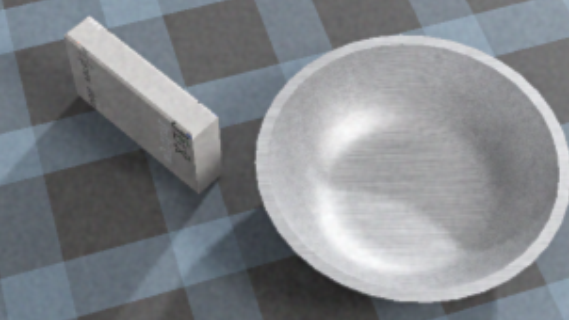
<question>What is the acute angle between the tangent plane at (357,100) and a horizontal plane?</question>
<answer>About 50 deg.</answer>
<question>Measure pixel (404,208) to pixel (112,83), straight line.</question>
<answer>About 8.6 centimetres.</answer>
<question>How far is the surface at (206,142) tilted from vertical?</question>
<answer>About 1 deg.</answer>
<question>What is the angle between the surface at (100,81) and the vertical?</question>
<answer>About 0 deg.</answer>
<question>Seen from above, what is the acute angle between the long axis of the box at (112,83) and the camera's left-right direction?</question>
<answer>About 43 deg.</answer>
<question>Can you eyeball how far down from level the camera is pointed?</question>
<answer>About 57 deg.</answer>
